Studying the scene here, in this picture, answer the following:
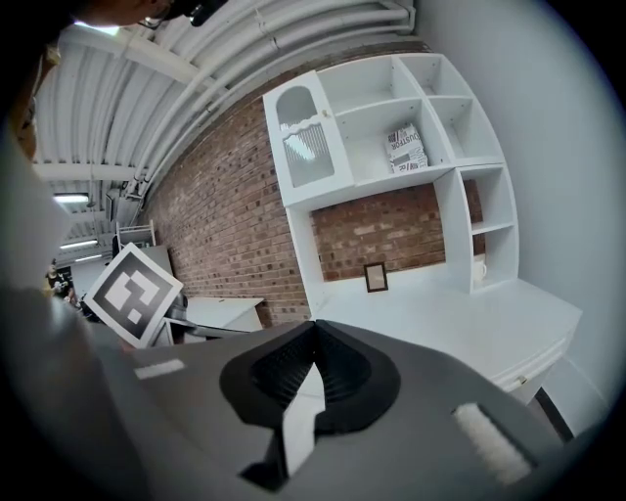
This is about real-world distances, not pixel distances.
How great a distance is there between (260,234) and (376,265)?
802mm

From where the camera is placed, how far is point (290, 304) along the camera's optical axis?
1.038 m

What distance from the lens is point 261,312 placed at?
113.5cm

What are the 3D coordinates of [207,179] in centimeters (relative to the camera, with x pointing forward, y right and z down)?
(115.8, -104.3, -62.4)

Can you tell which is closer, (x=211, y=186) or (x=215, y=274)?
(x=211, y=186)

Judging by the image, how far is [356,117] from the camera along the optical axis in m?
0.510

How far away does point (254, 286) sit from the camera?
1.119m

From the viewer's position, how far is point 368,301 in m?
0.658

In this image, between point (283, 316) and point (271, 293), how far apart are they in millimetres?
210

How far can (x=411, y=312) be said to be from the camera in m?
0.477

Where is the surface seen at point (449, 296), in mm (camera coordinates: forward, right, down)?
(470, 551, 218)

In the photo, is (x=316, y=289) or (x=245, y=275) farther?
(x=245, y=275)

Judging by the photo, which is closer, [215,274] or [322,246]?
[322,246]

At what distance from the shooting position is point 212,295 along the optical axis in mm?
1326

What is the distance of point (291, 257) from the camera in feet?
3.231

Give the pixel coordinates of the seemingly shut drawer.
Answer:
(545,361)

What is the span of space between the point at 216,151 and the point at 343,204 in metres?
1.302

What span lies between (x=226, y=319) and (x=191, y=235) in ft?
3.722
